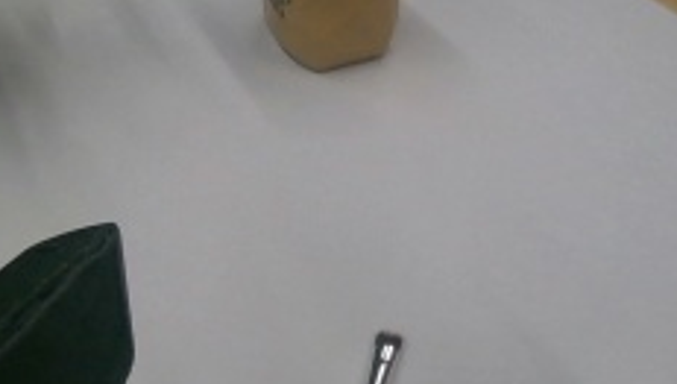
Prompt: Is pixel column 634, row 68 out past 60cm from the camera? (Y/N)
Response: N

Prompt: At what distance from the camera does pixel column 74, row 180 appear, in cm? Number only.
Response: 29.3

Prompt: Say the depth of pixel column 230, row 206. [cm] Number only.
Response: 28.5

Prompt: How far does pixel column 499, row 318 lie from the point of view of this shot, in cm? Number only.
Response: 24.9

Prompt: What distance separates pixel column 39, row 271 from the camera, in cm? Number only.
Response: 7.2

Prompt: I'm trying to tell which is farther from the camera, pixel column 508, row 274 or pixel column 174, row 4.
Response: pixel column 174, row 4

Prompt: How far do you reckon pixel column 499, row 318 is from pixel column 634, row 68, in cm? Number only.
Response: 20.9

